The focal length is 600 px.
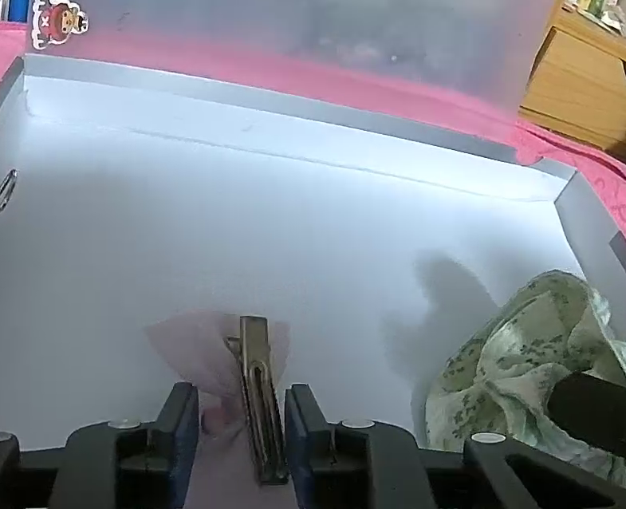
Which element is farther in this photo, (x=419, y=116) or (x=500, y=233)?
(x=419, y=116)

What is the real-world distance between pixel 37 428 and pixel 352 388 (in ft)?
0.333

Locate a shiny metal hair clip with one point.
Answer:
[259,406]

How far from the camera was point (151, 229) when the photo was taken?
0.213 metres

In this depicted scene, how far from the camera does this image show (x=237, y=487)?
0.158 m

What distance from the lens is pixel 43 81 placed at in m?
0.231

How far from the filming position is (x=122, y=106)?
0.243 metres

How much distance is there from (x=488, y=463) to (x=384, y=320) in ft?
0.445

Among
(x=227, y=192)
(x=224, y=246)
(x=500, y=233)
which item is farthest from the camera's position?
(x=500, y=233)

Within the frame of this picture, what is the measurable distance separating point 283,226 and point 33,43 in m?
0.168

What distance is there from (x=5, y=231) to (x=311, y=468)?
0.145 meters

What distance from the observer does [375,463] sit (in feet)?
0.288

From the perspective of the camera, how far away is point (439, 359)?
8.61 inches

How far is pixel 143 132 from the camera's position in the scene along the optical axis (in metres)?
0.248

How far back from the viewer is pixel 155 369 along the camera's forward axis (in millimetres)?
174

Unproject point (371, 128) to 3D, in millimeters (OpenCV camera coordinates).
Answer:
(28, -60, 279)

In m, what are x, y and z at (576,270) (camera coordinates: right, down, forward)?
(0.143, 0.008, 0.300)

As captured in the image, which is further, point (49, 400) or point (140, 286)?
point (140, 286)
